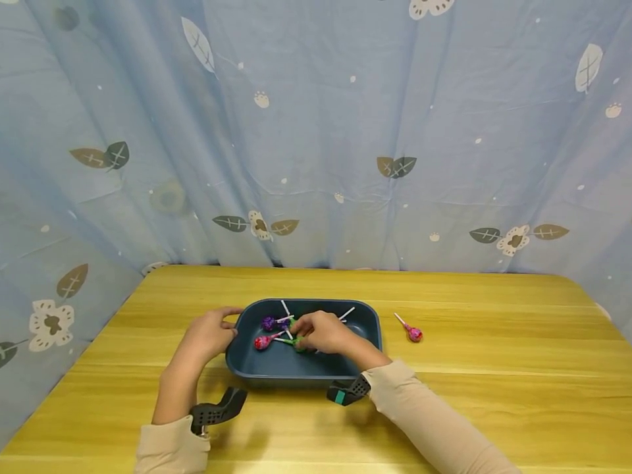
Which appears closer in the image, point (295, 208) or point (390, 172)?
point (390, 172)

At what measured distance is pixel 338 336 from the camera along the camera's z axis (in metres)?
0.465

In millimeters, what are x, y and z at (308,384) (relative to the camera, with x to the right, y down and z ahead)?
(-11, 262, 501)

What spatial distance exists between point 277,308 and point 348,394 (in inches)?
9.99

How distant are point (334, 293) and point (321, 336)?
20.2 centimetres

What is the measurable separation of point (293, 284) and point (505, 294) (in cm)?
47.2

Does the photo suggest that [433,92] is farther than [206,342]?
Yes

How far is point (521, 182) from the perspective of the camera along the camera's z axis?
0.548 m

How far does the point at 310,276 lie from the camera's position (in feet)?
2.407

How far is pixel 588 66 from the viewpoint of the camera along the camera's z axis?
17.26 inches

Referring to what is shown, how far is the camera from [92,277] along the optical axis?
1.962 ft

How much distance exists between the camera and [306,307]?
1.912ft

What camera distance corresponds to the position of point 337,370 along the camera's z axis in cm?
51.0

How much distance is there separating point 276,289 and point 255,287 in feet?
0.161

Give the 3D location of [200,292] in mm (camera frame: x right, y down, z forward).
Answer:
(-246, 134, 701)

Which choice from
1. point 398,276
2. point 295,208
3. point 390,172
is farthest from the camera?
point 398,276

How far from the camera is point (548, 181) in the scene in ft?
1.892

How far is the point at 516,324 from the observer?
584mm

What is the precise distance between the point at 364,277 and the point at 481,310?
10.22 inches

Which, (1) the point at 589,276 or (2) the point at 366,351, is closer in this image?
(2) the point at 366,351

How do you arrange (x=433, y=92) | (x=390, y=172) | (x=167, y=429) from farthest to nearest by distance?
(x=390, y=172) > (x=433, y=92) > (x=167, y=429)

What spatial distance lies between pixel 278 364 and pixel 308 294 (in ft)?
0.587

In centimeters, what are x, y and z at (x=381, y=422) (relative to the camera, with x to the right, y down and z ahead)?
(9.6, 30.4, 45.1)
